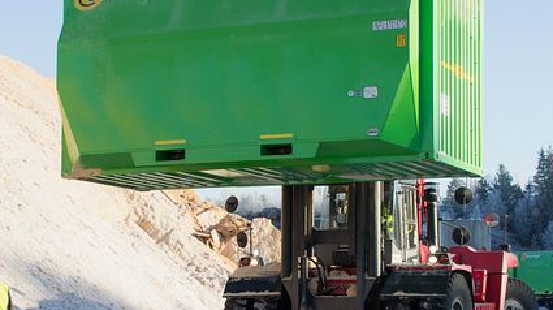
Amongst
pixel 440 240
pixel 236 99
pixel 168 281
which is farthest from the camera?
pixel 168 281

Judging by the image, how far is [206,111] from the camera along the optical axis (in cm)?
1518

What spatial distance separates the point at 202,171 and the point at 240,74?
1435 millimetres

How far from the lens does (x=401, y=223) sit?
17.5 m

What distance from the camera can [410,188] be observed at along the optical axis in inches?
703

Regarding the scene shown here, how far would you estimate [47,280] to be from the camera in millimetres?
21304

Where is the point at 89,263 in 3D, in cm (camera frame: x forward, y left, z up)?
(2290, 362, -210)

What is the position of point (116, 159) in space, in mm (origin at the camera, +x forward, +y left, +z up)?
(15636, 2104, -60)

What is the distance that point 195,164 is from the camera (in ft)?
50.1

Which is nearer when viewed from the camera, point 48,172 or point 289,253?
point 289,253

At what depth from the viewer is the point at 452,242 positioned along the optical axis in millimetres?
18798

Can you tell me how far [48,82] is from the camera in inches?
1471

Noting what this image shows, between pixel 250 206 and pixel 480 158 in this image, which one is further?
pixel 250 206

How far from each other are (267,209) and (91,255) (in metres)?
5.58

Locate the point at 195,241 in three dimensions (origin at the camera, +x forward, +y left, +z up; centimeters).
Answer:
(3062, 208, -223)

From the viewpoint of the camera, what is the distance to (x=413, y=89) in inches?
567

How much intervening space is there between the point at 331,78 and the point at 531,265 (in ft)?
148

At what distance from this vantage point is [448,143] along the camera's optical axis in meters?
15.0

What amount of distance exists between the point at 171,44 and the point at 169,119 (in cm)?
96

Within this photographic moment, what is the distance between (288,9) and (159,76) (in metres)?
1.88

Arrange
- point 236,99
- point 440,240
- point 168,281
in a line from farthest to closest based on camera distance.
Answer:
point 168,281
point 440,240
point 236,99

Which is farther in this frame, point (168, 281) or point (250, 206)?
point (168, 281)

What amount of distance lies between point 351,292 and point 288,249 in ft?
3.69
